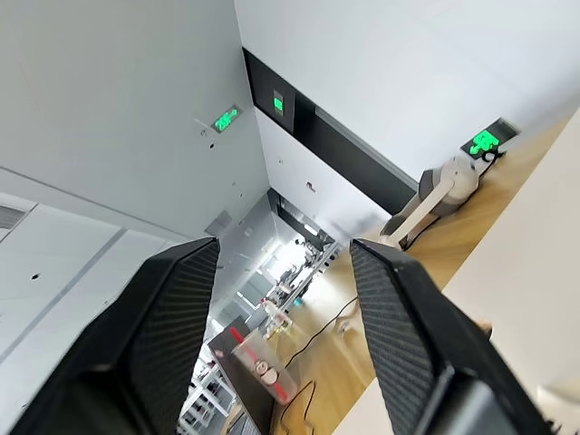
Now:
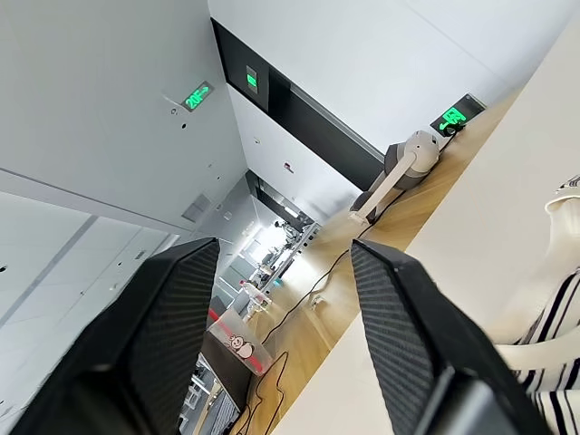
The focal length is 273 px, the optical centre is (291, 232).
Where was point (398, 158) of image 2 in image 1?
[434, 184]
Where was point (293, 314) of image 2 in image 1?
[318, 339]
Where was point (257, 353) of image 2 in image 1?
[282, 380]
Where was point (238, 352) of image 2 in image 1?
[263, 378]
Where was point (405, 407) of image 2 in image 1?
on the gripper
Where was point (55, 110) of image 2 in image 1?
[96, 130]
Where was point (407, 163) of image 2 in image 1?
[444, 189]
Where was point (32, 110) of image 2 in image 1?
[74, 129]
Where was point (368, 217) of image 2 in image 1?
[400, 242]
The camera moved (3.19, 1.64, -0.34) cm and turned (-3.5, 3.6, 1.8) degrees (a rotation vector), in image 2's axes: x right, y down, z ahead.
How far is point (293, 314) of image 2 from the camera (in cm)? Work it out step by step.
Same point in image 1: (318, 339)
Lens distortion: small
Without the rotation = (318, 339) rotated by (3.5, -3.6, -1.8) degrees = (303, 319)
Disparity in x = 303 - 293 = 10 px
Pixels from centre = 303 - 291 = 12 px
Depth = (focal length * move right - pixels from centre * move ahead) / disparity = (273 * 3.19 - 12 * (-0.34)) / 10 = (870.87 - (-4.08)) / 10 = 874.95 / 10 = 87.5 cm
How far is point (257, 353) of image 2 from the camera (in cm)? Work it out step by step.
Same point in image 1: (282, 380)
Lens distortion: small
Without the rotation = (282, 380) rotated by (3.5, -3.6, -1.8) degrees = (270, 360)
Disparity in x = 270 - 257 = 13 px
Pixels from centre = 270 - 291 = -21 px
Depth = (focal length * move right - pixels from centre * move ahead) / disparity = (273 * 3.19 - (-21) * (-0.34)) / 13 = (870.87 - 7.14) / 13 = 863.73 / 13 = 66.4 cm
